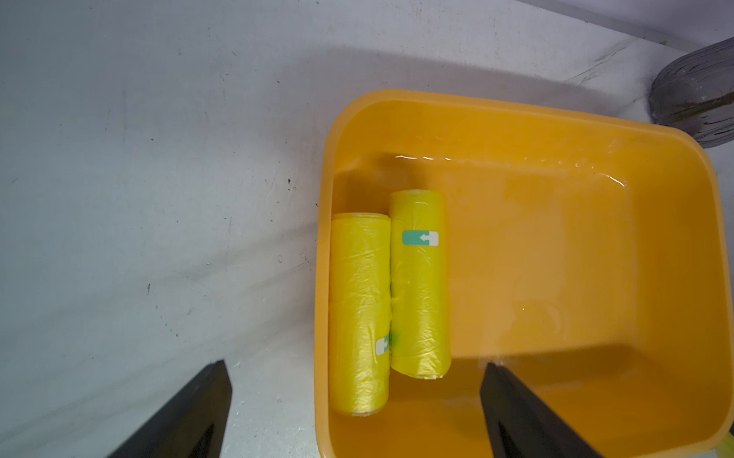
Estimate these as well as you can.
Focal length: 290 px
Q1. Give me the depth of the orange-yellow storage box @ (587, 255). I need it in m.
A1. 0.297 m from the camera.

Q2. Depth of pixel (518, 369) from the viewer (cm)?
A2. 27.2 cm from the camera.

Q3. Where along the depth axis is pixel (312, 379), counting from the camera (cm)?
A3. That's 23.7 cm.

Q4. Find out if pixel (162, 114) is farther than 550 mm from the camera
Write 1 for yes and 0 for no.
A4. 0

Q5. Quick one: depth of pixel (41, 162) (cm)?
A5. Somewhere near 21.1 cm.

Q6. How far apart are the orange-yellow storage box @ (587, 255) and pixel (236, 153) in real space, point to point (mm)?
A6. About 350 mm.

